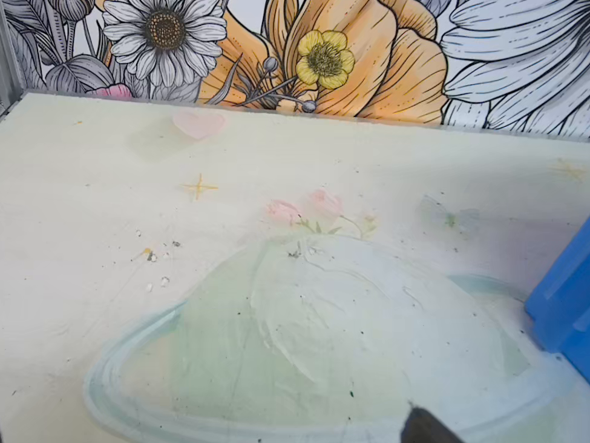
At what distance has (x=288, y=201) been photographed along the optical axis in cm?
32.5

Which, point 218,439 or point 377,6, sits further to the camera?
point 377,6

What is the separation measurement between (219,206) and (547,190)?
0.274m

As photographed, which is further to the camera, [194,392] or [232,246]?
[232,246]

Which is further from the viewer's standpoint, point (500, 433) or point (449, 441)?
point (500, 433)

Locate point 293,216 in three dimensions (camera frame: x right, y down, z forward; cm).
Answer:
(-0.5, -0.4, 31.4)

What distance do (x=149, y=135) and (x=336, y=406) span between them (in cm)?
26.2

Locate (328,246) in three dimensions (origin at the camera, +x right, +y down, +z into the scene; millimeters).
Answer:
(19, 15, 298)

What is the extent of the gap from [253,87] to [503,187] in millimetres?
249

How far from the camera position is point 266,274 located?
0.269 meters

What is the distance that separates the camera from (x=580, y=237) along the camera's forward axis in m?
0.246

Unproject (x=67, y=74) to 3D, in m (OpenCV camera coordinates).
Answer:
(-0.258, -0.156, 0.414)

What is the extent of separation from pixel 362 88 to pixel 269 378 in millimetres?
326

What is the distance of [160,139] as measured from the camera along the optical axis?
355 mm

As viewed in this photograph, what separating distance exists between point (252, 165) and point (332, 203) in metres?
0.074

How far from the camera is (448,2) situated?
1.341ft

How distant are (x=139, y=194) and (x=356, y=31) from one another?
10.41 inches

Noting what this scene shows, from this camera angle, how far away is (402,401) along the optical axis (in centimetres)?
22.8

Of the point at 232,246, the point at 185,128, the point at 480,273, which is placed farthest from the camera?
the point at 185,128

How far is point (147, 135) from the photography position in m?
0.356

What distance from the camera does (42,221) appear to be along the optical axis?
10.27 inches

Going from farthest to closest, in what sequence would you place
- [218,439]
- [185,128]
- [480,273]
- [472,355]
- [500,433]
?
[185,128], [480,273], [472,355], [500,433], [218,439]

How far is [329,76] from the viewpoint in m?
0.445
